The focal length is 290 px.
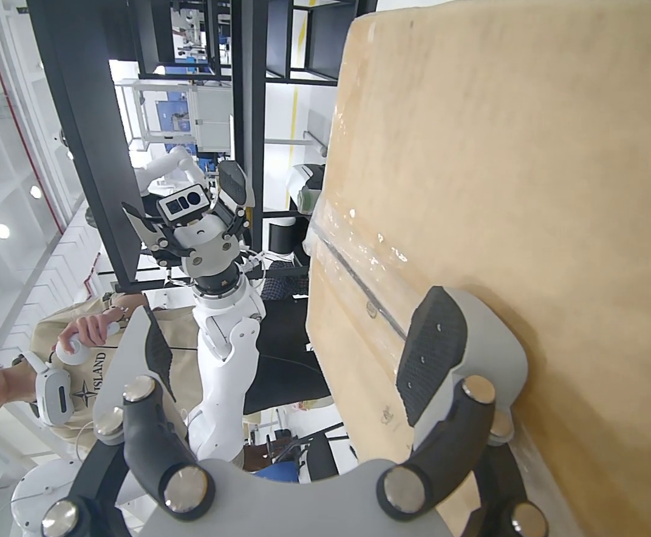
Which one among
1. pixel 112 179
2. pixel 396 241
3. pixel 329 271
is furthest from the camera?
pixel 112 179

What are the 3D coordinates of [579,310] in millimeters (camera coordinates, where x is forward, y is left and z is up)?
(72, -63, -11)

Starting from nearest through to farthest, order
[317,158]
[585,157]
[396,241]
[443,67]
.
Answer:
[585,157] < [443,67] < [396,241] < [317,158]

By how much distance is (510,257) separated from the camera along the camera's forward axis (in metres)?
0.088

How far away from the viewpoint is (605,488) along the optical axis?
68 millimetres

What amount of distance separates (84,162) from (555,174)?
0.694 meters

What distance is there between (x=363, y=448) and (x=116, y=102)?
929 millimetres

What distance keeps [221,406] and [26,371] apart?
2.434 feet

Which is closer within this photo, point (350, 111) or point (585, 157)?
point (585, 157)

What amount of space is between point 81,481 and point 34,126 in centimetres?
556.0

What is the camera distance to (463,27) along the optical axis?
0.088m

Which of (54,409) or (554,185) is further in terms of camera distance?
(54,409)

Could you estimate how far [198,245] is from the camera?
32.3cm

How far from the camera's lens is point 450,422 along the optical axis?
2.58 inches

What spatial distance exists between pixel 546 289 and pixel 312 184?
149.3cm

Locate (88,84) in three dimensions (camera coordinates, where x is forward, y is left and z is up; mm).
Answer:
(538, 469, 365)

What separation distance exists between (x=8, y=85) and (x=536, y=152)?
5.658 metres

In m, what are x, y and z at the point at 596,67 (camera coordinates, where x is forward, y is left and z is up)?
(0.059, -0.058, 0.043)

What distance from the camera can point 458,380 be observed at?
74 mm

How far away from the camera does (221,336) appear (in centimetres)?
43.3

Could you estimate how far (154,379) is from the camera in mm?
77

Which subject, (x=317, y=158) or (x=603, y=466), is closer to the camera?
(x=603, y=466)

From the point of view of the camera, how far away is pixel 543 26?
0.067 m
